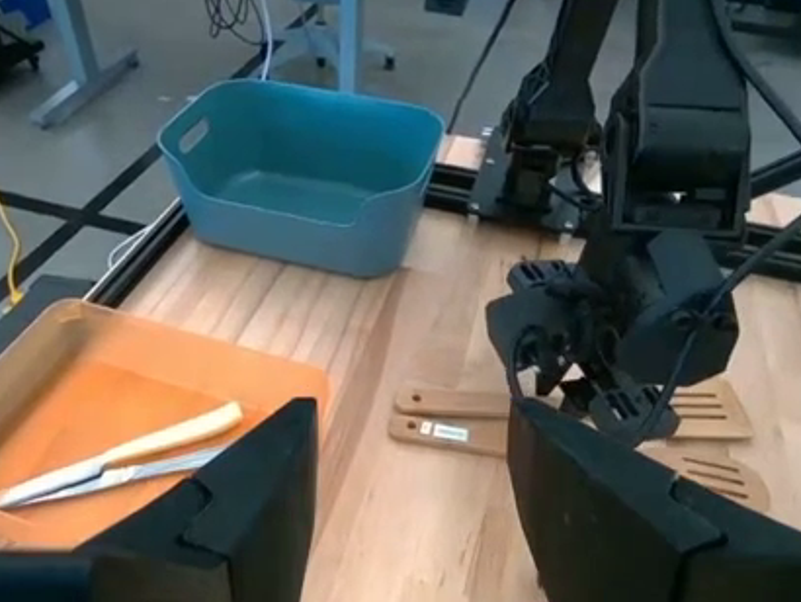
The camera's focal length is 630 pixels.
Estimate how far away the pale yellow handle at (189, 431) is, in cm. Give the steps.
Actual span ≈ 11.3 cm
Edges: (102, 463), (242, 412)
Apparent span = √((242 - 102)² + (463 - 412)²) = 149 px
Depth = focal length · actual span / apparent span = 630 · 11.3 / 149 = 47.8 cm
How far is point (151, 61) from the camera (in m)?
3.05
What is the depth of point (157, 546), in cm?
5.9
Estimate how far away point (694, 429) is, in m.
0.54
